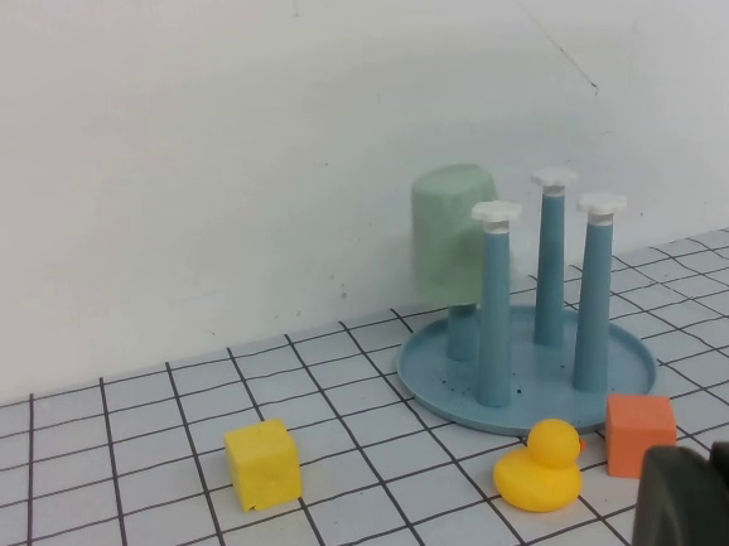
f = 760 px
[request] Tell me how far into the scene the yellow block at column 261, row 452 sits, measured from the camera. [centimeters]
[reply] 42.4 centimeters.
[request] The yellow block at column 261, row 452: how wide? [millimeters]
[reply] 37 millimeters.
